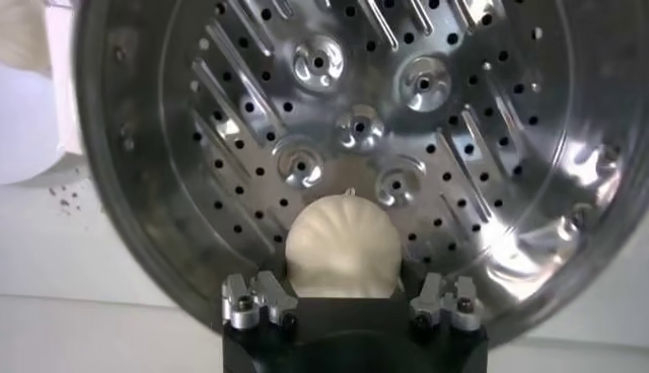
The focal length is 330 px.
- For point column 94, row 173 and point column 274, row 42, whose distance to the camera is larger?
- Point column 274, row 42
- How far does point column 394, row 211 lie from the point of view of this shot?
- 25.5cm
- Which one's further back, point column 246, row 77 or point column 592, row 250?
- Point column 246, row 77
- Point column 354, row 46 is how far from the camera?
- 21.8cm
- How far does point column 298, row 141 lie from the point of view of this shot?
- 24.2cm
